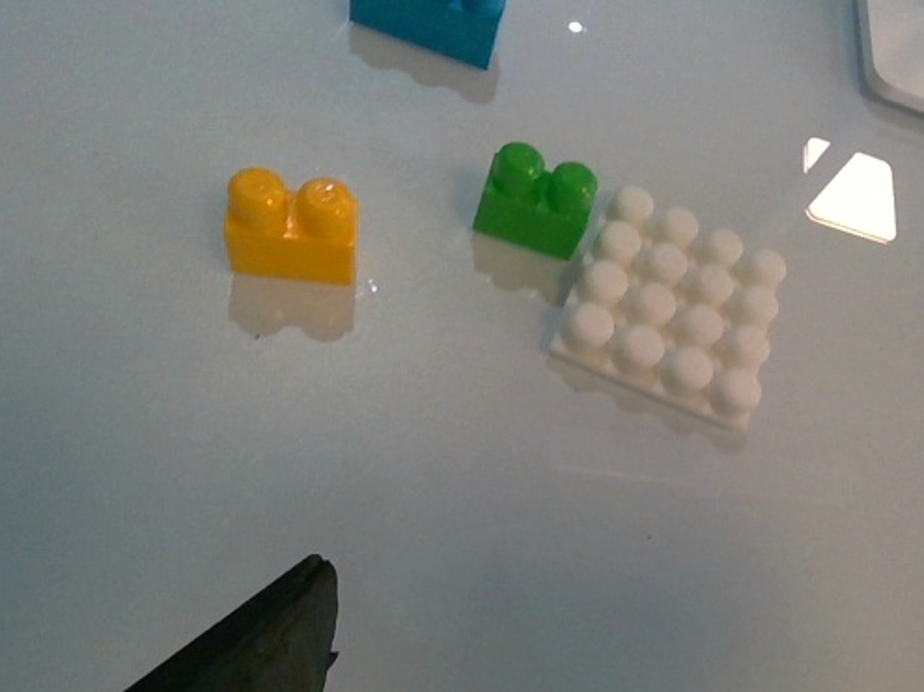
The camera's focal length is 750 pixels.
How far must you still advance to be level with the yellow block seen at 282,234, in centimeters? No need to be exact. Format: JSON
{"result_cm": 29}
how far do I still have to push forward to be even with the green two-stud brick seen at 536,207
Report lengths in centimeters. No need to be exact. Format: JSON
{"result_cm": 35}
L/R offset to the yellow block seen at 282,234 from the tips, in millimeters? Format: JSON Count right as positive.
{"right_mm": -149}
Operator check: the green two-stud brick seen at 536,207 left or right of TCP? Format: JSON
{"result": "left"}
